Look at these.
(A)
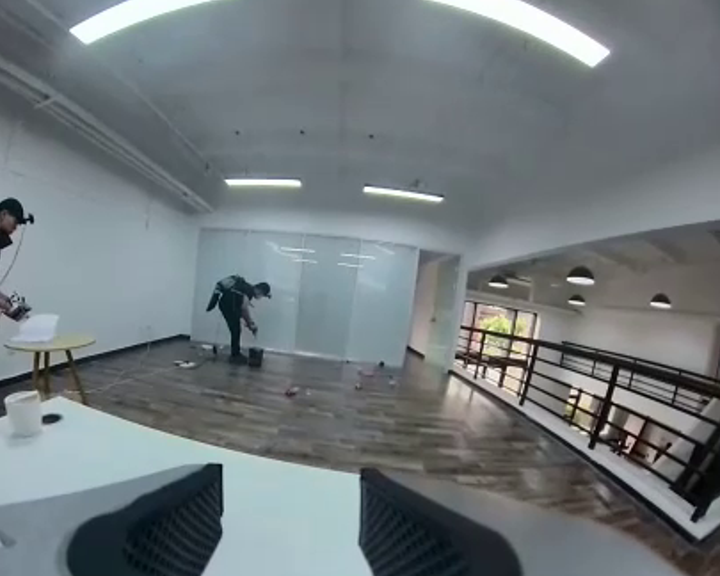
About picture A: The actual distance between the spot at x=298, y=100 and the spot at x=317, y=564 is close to 3.76 metres.
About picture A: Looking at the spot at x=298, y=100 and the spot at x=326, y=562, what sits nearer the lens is the spot at x=326, y=562.
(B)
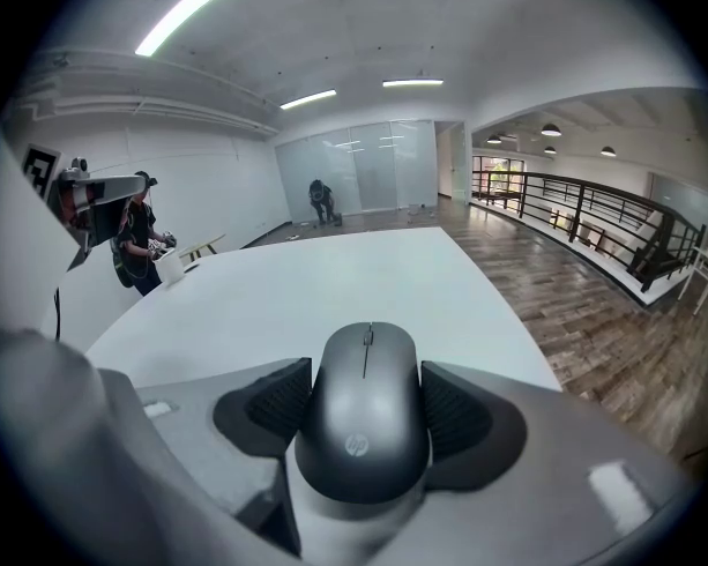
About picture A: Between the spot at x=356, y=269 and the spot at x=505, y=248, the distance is 2.24 metres.
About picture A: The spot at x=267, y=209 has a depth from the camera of 4.42 metres.
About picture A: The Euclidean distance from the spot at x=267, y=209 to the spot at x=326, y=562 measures 4.77 metres.
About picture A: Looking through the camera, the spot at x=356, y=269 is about 4.55 metres away.
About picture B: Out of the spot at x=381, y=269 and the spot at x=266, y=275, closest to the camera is the spot at x=381, y=269.
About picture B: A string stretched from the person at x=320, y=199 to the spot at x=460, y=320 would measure 3.74 metres.
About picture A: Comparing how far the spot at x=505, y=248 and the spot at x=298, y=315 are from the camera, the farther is the spot at x=298, y=315.
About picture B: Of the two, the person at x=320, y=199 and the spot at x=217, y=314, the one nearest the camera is the spot at x=217, y=314.
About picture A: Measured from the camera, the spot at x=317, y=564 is 0.21 metres away.
